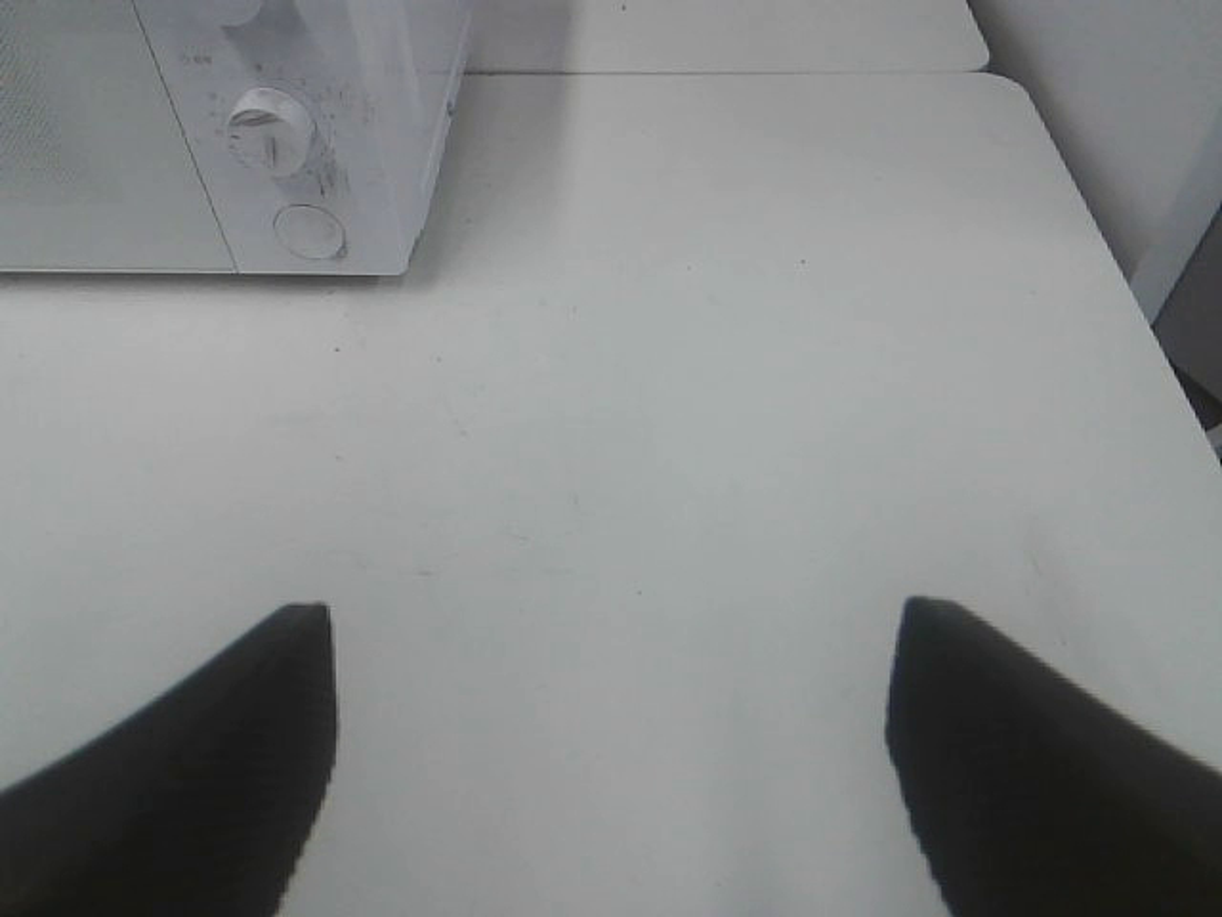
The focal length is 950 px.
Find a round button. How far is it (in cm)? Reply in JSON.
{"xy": [308, 230], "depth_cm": 50.2}
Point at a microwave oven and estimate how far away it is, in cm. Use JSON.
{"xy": [184, 134], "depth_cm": 46.3}
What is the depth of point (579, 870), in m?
0.331
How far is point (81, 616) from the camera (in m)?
0.404
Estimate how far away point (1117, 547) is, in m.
0.419
